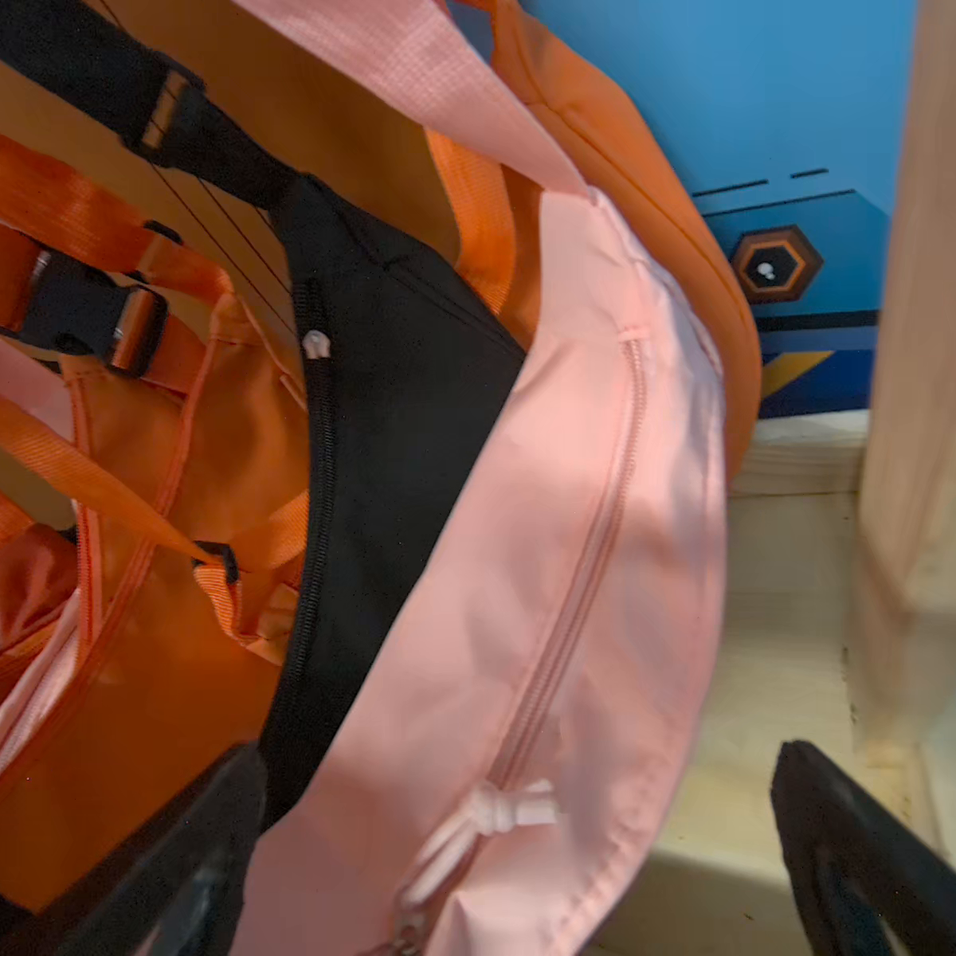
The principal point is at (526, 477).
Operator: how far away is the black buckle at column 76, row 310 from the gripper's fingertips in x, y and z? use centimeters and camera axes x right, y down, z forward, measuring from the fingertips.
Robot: (-20.2, -11.7, 14.8)
